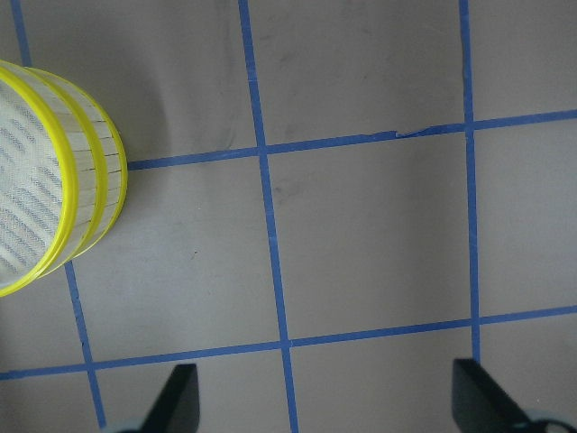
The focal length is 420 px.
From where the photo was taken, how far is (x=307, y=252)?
19.30 inches

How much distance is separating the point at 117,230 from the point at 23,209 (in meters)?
0.107

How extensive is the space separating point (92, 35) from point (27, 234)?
219 mm

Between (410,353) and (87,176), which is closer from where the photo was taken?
(87,176)

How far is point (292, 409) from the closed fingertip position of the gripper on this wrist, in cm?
41.5

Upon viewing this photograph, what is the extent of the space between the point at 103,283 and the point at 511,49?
533 millimetres

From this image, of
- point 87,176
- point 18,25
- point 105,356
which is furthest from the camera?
point 105,356

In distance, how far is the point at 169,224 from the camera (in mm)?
481

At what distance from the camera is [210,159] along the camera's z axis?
46.8cm

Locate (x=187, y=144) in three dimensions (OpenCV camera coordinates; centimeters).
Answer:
(-11.8, -7.7, 46.4)

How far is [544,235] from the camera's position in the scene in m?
0.491

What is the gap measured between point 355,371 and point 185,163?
1.069 feet

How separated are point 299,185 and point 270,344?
0.652 feet

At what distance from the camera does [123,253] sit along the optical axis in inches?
19.16

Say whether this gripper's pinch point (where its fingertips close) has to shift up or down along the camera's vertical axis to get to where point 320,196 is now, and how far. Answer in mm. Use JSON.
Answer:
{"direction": "up", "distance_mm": 80}

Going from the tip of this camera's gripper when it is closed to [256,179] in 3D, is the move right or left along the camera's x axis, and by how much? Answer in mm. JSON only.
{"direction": "left", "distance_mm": 53}

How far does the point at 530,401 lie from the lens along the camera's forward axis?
1.745 ft

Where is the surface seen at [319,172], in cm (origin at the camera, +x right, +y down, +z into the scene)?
(2.9, -4.7, 47.3)

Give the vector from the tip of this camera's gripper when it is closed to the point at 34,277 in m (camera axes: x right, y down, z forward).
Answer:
(-0.241, -0.004, 0.209)

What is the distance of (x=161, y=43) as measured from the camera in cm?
44.5

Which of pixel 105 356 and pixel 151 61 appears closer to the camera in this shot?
pixel 151 61

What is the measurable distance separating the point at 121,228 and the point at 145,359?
0.545 ft

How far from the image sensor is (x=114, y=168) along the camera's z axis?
1.421ft

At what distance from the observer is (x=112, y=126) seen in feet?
1.475

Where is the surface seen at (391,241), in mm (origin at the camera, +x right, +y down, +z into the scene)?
(115, 32, 489)

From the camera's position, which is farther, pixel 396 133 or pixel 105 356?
pixel 105 356

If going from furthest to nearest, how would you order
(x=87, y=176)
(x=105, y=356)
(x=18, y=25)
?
(x=105, y=356) → (x=18, y=25) → (x=87, y=176)
